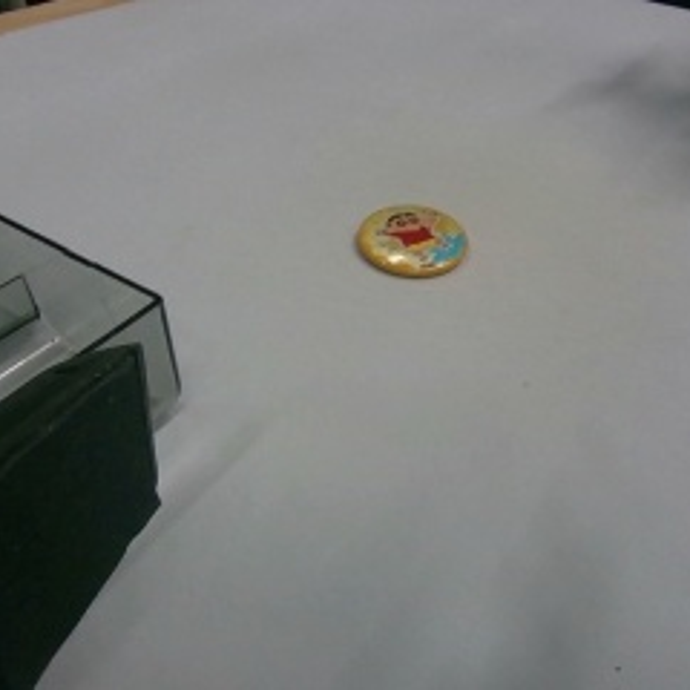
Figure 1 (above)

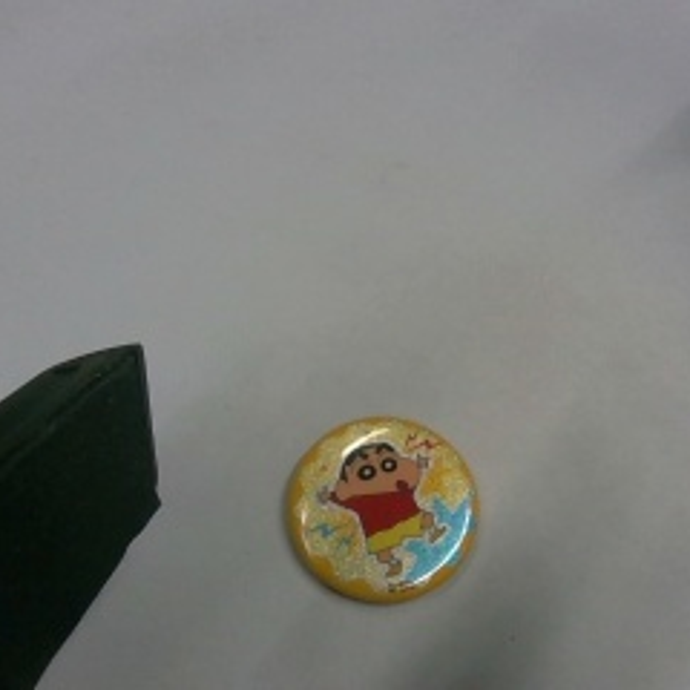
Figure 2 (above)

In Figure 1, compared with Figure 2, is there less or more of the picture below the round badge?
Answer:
more
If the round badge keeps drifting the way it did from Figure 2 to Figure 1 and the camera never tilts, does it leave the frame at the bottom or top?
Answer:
top
